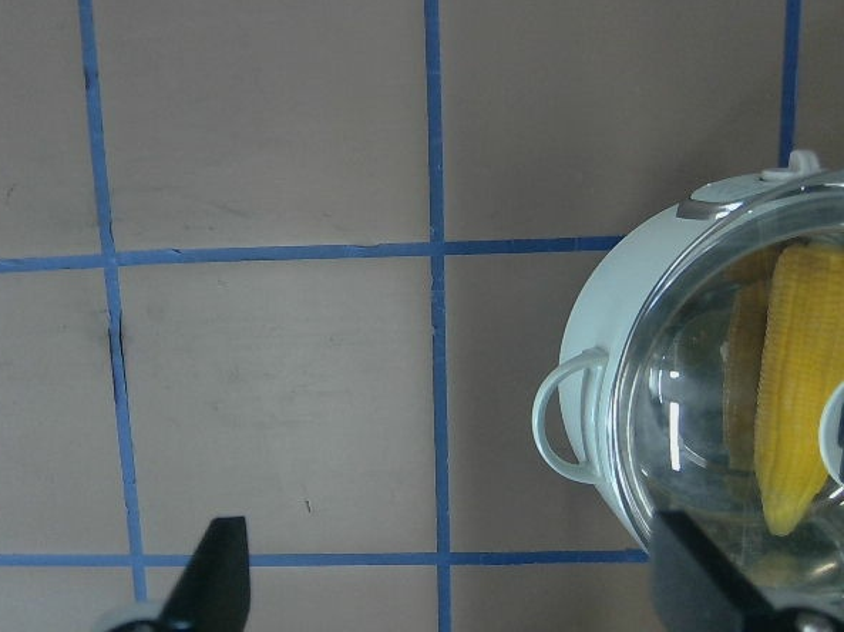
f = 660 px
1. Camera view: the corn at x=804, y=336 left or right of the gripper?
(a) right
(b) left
(a) right
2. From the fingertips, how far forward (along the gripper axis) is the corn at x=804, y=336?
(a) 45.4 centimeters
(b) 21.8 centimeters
(b) 21.8 centimeters
